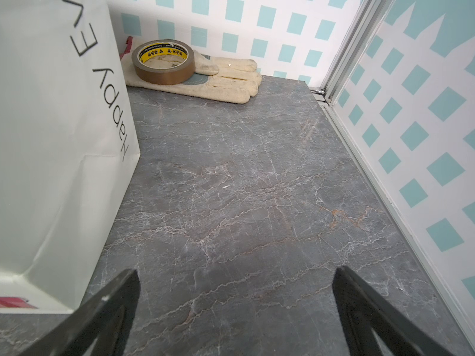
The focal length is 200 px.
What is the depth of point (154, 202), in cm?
19.8
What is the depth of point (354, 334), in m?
0.08
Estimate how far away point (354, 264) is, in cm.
19.9
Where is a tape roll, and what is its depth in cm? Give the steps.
Location: (176, 74)
Edges: (134, 65), (194, 59)
Size in pixels = √((194 - 134)² + (65 - 59)²) = 60 px
True size ≈ 9.4 cm
Distance from the camera = focal length · true size / size in pixels = 200 · 9.4 / 60 = 31.3 cm
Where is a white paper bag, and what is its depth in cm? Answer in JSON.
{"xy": [47, 152], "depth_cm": 9.7}
